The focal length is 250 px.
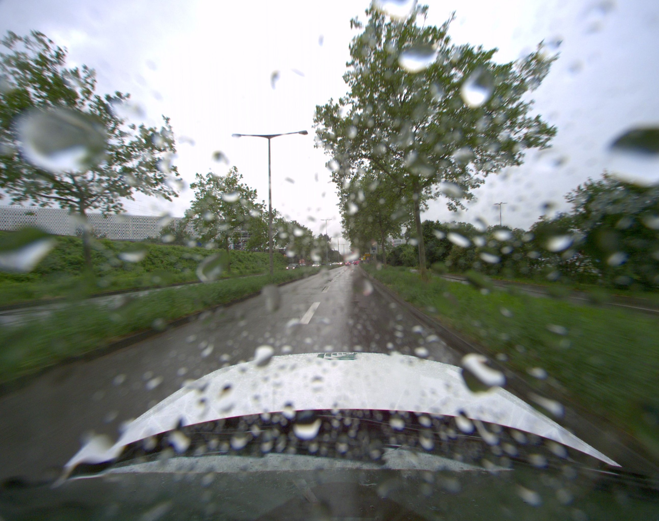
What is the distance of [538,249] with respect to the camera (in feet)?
52.3

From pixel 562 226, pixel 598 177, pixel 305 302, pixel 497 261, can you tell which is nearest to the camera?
pixel 305 302

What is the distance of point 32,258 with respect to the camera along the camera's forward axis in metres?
23.6

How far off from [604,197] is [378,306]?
9957 mm

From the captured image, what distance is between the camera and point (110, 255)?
3139 centimetres

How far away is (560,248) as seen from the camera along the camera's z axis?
13.7m

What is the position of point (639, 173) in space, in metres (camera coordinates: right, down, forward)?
(11.27, -3.12, 9.09)

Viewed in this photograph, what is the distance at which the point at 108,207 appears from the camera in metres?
15.8

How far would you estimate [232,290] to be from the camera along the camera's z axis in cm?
909

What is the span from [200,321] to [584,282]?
15.6m

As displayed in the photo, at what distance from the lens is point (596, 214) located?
10.6 metres

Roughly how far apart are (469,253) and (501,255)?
187 inches

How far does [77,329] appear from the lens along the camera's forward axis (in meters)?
3.97

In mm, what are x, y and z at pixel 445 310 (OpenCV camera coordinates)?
(2581, 1168, 5709)

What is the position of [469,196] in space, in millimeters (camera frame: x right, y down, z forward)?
(7053, -3233, 12873)

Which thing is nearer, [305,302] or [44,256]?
[305,302]

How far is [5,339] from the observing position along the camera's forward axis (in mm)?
3273

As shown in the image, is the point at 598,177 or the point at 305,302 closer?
the point at 305,302

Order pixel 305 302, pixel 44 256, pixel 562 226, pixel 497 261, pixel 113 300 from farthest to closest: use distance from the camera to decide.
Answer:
1. pixel 44 256
2. pixel 497 261
3. pixel 562 226
4. pixel 305 302
5. pixel 113 300

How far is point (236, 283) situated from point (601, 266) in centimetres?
1547

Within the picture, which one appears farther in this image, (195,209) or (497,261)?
(195,209)

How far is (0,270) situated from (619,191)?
39.0 metres

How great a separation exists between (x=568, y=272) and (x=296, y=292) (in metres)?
14.0
